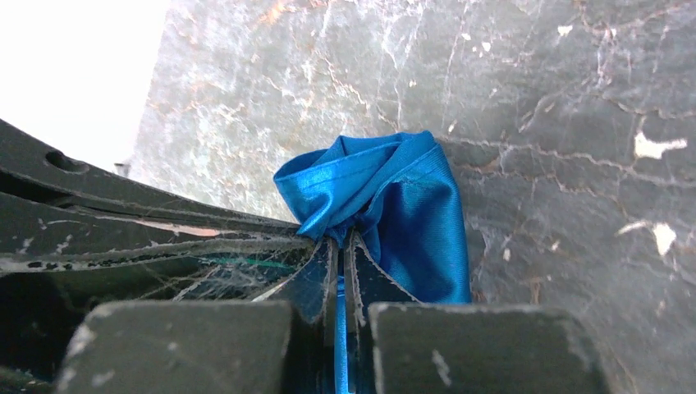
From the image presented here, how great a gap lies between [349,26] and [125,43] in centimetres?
45.4

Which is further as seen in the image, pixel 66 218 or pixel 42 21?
pixel 42 21

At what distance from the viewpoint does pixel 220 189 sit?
293 millimetres

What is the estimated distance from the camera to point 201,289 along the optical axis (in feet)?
0.343

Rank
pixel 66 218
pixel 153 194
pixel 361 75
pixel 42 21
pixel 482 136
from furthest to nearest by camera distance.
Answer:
pixel 42 21 > pixel 361 75 > pixel 482 136 > pixel 153 194 > pixel 66 218

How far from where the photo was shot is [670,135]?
9.5 centimetres

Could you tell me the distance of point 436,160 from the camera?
0.387 feet

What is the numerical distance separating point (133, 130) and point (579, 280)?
1.978 feet

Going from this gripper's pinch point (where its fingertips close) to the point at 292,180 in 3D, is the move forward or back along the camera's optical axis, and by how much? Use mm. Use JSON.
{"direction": "back", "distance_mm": 26}

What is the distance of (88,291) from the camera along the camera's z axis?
0.275ft

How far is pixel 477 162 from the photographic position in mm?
134

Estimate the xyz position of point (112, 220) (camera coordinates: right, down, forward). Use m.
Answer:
(-0.060, 0.006, 0.090)

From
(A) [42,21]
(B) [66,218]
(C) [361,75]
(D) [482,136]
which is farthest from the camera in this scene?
(A) [42,21]

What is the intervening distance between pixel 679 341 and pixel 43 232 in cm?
15.6

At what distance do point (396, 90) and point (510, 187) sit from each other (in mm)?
70

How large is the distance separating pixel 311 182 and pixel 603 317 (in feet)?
0.322

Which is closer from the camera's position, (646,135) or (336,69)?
(646,135)

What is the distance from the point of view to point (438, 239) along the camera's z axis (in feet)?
0.403

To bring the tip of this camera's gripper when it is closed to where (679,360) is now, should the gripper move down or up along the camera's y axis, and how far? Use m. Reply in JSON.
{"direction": "down", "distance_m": 0.025}

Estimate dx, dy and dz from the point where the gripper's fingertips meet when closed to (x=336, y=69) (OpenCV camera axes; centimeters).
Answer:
(-0.4, -8.8, 4.7)

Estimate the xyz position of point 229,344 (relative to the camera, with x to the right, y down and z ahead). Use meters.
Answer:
(-0.011, 0.013, 0.032)

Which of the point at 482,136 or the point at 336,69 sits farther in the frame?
the point at 336,69

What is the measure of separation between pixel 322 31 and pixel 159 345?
20.8 centimetres

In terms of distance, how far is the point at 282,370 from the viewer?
1.28 inches

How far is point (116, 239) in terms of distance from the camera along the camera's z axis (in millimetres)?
87

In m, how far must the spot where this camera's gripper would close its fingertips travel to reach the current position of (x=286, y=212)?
0.081

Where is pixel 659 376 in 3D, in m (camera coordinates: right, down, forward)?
(0.084, 0.048, 0.094)
